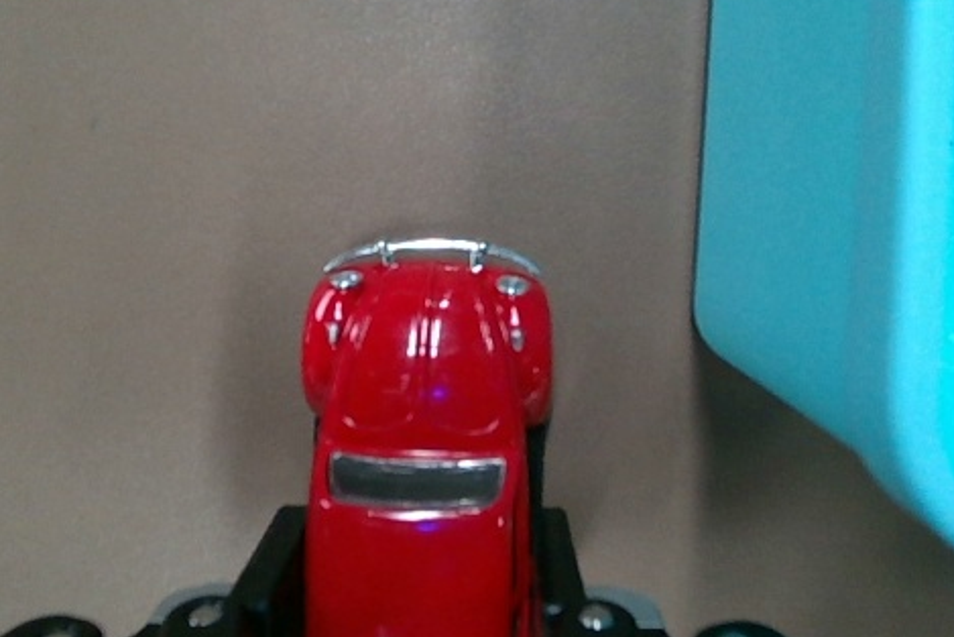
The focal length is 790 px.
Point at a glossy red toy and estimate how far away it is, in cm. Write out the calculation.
Location: (428, 334)
Edge pixels: (309, 494), (535, 498)
Apparent size = √((535 - 309)² + (498 - 494)²) = 226 px
Physical size ≈ 3.9 cm
Depth = focal length · physical size / apparent size = 790 · 3.9 / 226 = 13.6 cm
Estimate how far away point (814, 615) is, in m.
0.165
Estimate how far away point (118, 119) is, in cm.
16.8
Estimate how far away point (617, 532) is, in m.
0.165
